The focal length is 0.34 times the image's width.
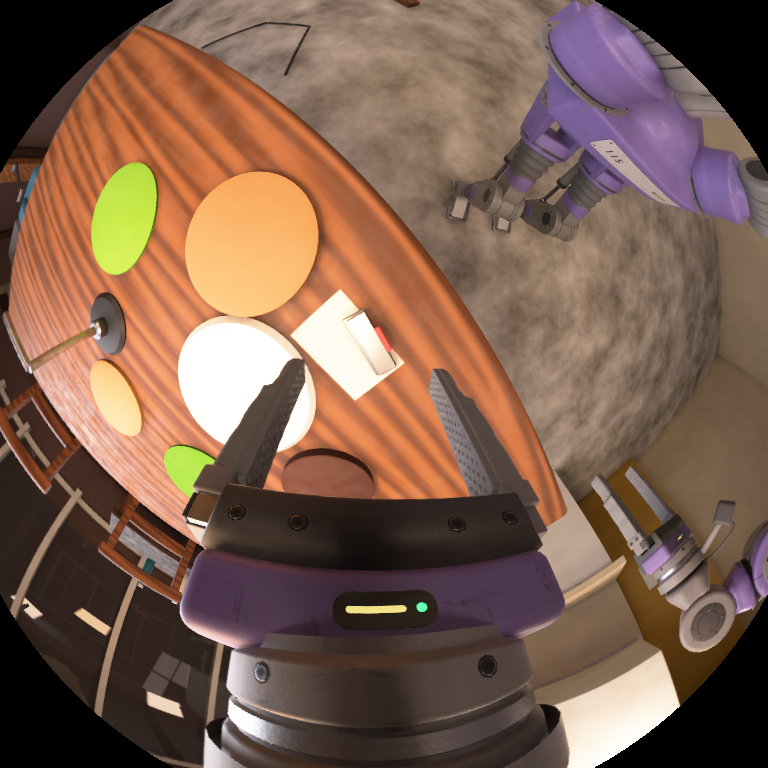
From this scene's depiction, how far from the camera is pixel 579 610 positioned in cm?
112.4

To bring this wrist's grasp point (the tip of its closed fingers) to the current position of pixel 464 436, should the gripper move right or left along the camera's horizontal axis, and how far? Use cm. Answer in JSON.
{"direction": "right", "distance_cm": 4.5}

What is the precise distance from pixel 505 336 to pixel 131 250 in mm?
1309

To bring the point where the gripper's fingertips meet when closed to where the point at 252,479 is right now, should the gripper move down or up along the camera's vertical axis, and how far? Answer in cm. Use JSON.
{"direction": "down", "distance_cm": 3.7}

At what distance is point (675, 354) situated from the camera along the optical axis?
1246mm

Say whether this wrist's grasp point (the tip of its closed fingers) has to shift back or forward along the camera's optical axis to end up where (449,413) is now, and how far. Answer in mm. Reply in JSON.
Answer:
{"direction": "back", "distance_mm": 39}

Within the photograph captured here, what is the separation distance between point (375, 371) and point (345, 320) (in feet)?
0.264

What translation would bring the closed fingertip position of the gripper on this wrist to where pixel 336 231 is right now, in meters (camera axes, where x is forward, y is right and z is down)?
(0.106, -0.046, -0.175)

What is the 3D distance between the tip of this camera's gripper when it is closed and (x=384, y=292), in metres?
0.181

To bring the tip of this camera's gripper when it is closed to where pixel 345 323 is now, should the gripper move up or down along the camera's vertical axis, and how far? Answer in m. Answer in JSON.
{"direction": "up", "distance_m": 0.070}

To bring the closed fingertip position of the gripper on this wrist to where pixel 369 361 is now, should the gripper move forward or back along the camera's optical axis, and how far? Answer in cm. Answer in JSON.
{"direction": "forward", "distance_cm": 18.1}

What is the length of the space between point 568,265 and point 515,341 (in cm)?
48.9

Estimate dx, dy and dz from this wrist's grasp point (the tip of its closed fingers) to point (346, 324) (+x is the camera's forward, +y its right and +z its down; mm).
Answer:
(156, -37, -69)

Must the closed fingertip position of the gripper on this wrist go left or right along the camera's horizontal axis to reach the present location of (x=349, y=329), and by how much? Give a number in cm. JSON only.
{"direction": "left", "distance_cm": 3.4}

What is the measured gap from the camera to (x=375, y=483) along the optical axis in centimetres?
46.5

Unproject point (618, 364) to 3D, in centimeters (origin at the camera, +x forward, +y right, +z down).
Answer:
(124.4, 153.6, -12.8)

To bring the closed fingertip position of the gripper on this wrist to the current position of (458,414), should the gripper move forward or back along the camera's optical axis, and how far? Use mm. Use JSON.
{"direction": "back", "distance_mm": 48}

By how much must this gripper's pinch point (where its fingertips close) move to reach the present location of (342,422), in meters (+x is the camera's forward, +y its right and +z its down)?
(0.229, -0.053, 0.065)

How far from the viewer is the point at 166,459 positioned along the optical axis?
414 millimetres

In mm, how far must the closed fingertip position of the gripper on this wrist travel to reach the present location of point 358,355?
184
